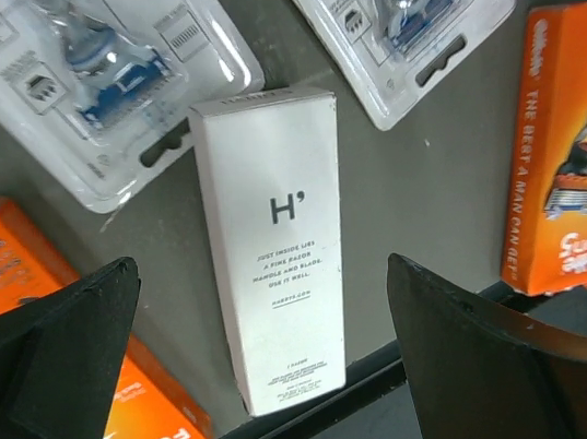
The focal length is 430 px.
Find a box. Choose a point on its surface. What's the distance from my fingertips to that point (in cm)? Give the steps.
Where the fingertips would meet: at (260, 266), depth ≈ 14.9 cm
Box: at (266, 145), depth ≈ 17.3 cm
Ahead = object depth − fingertip depth = 17.3 − 14.9 = 2.4 cm
Right of the fingertips ≈ 0.2 cm
Down from the fingertips ≈ -4.6 cm
Total distance = √(ahead² + right² + down²) = √(2.4² + 0.2² + (-4.6)²) = 5.2 cm
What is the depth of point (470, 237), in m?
0.279
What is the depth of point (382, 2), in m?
0.206
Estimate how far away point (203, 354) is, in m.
0.246
